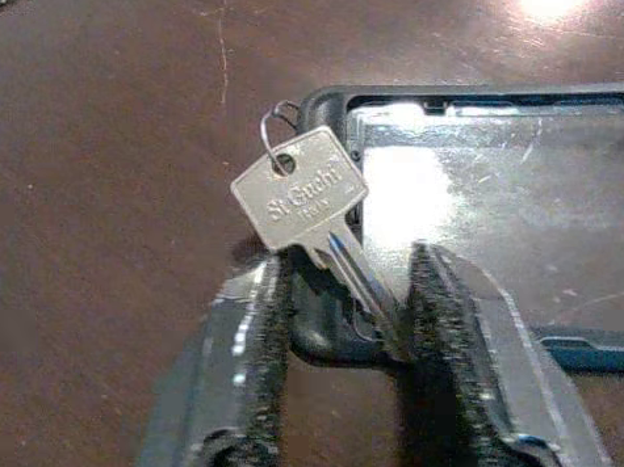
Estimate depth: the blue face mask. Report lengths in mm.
Not in frame.
Find a silver key. Give the pixel, then the depth in mm.
(308, 206), 109 mm
